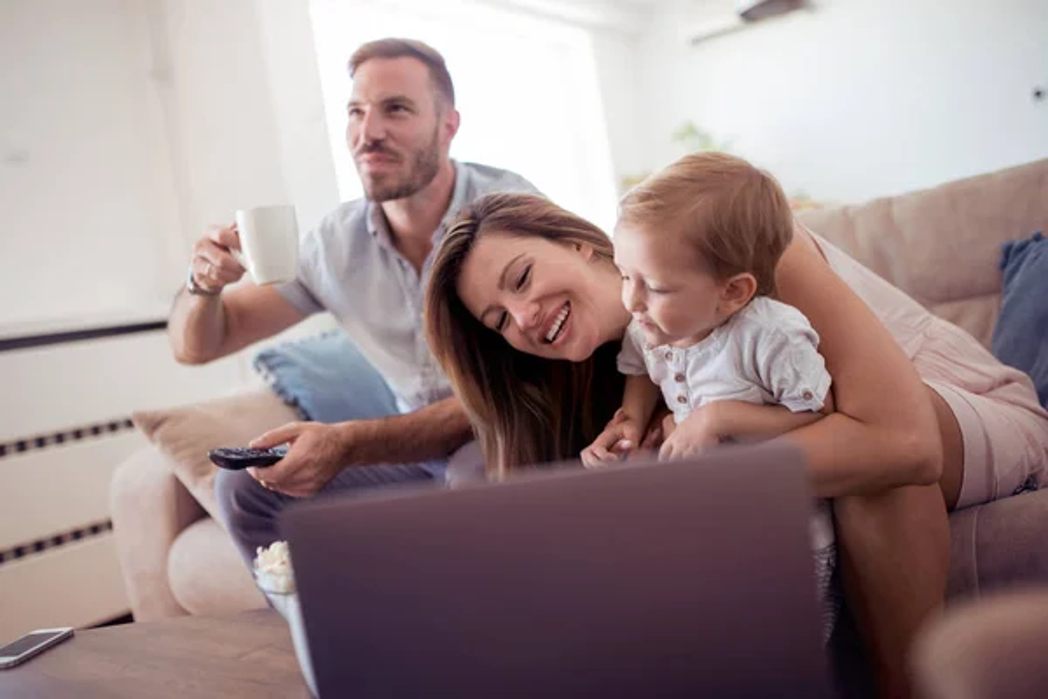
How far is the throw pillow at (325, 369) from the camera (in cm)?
233.8
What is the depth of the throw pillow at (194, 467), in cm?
200.6
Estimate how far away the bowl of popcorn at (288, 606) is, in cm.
90.9
